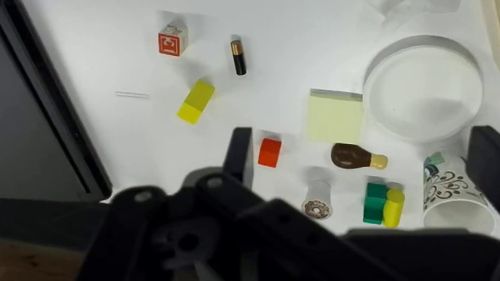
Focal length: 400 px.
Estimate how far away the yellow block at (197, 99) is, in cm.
59.5
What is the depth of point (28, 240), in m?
2.292
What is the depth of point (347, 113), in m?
0.567
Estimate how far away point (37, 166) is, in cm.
69.9
